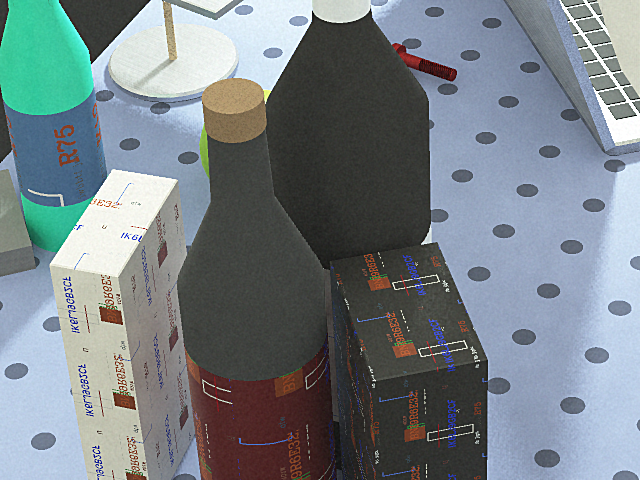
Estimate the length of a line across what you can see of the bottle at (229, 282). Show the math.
True size ≈ 7.5 cm
Edges: (177, 286), (323, 276)
Size in pixels = √((323 − 177)² + (286 − 276)²) = 146 px
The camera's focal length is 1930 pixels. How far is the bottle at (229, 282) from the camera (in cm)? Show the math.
Distance from the camera = focal length × true size ÷ size in pixels = 1930 × 7.5 ÷ 146 = 99.1 cm
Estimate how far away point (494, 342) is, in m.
1.223
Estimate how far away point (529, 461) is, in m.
1.141
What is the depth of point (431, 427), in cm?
98.1
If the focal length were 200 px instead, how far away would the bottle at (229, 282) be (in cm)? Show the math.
Distance from the camera = focal length × true size ÷ size in pixels = 200 × 7.5 ÷ 146 = 10.3 cm
